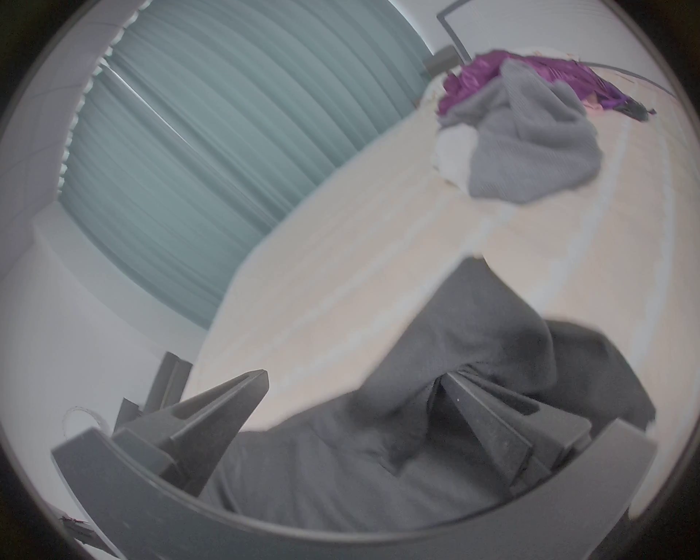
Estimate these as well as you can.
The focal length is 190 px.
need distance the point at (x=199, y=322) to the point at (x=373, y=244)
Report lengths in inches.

96.2 in

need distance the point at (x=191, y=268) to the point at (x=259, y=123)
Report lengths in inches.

52.7 in

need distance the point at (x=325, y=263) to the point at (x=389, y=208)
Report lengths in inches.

5.4 in

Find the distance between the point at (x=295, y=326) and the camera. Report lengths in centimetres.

26.4 cm

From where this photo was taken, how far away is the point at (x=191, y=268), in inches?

55.7 in

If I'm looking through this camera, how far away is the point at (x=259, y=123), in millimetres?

904 mm

